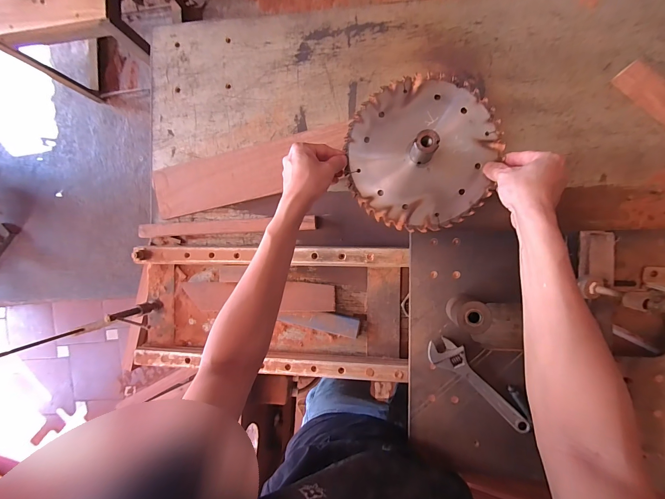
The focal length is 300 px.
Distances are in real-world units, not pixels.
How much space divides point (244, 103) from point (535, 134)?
1.759ft

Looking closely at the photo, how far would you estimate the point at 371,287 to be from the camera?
56.6 centimetres

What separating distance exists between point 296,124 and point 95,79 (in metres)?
1.559

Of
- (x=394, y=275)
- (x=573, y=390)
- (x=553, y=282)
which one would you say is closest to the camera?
(x=573, y=390)

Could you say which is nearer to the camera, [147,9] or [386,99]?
[386,99]

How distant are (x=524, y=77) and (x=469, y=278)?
365mm

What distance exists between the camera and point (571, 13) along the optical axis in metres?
0.517

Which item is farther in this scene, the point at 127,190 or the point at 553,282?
the point at 127,190

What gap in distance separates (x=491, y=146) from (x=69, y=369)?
2.029 metres

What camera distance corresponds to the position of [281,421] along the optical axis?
1.085 m

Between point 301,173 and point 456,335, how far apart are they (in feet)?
1.162

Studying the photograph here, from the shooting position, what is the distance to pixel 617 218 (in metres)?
0.510

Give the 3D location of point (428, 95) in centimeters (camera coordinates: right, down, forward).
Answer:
(14.9, -23.9, 47.3)

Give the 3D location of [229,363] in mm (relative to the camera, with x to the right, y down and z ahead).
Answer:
(-125, 138, 363)

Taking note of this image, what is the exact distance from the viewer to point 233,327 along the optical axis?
1.224ft

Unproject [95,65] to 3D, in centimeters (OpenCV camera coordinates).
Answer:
(-121.4, -93.8, 154.2)

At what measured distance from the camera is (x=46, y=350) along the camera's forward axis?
151.0cm

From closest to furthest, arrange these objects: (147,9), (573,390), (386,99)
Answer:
1. (573,390)
2. (386,99)
3. (147,9)

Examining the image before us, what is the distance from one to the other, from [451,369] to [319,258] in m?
0.289

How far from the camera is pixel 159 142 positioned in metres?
0.619

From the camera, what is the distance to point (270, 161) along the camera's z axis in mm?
584

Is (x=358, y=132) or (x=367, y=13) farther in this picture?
(x=367, y=13)

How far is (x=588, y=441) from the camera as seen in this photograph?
27.4cm
